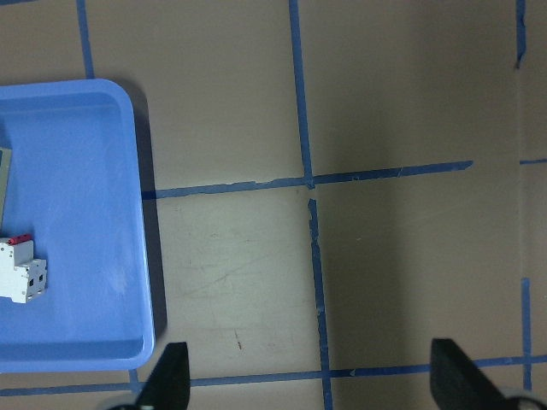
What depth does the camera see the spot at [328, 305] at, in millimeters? approx. 474 millimeters
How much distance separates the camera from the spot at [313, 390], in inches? approx. 19.2 inches
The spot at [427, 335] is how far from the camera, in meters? approx. 0.473 meters
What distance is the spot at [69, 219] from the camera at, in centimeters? approx. 47.4 centimeters
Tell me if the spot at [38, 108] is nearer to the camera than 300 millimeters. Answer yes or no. no
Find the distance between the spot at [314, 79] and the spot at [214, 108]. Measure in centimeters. approx. 11.7 centimeters
